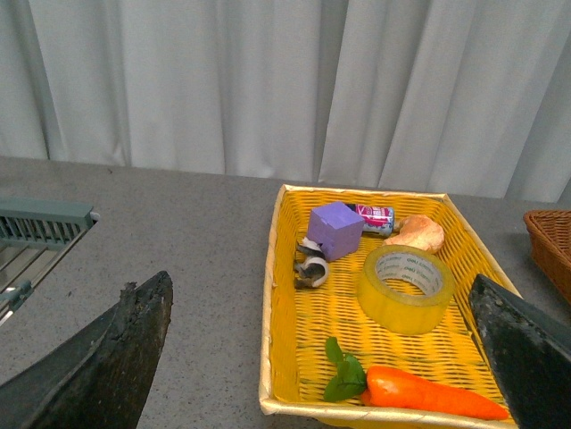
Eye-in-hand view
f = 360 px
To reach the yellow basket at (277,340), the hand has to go left.
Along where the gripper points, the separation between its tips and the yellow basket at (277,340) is 16cm.
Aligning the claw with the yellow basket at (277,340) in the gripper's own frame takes 2cm to the left and 21cm down.
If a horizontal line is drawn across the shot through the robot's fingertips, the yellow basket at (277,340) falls below it.
